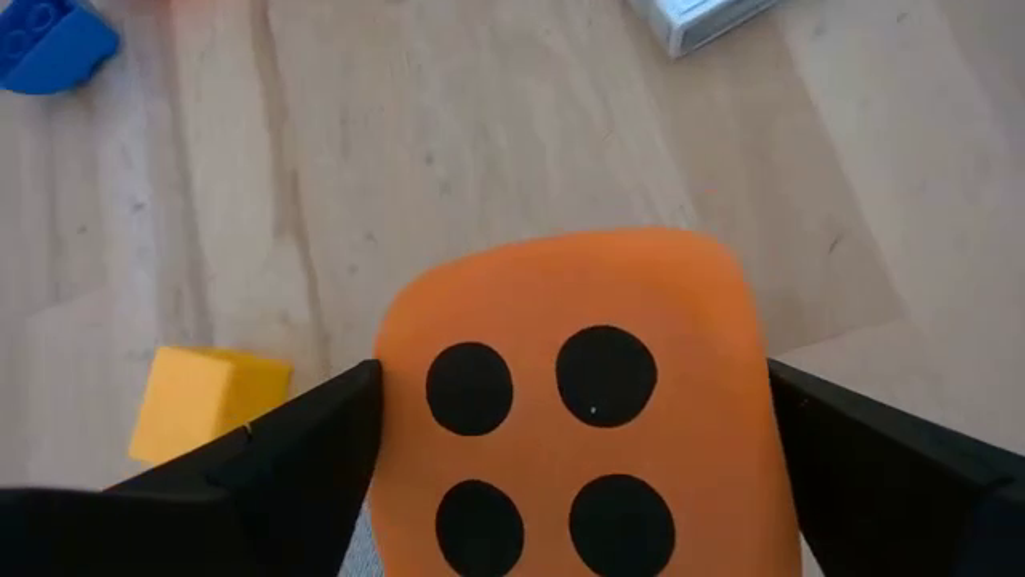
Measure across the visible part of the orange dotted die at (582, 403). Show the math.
Actual size ≈ 6.5 cm
Edges: (385, 403), (771, 403)
Size in the image = 771 - 385 = 386 px
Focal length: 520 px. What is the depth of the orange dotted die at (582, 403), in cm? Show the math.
Distance = focal length × actual size / size in the image = 520 × 6.5 / 386 = 8.8 cm
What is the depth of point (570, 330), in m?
0.09
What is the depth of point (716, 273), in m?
0.08
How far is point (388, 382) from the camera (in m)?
0.10
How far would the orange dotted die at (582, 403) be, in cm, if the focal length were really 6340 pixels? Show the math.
Distance = focal length × actual size / size in the image = 6340 × 6.5 / 386 = 106.8 cm
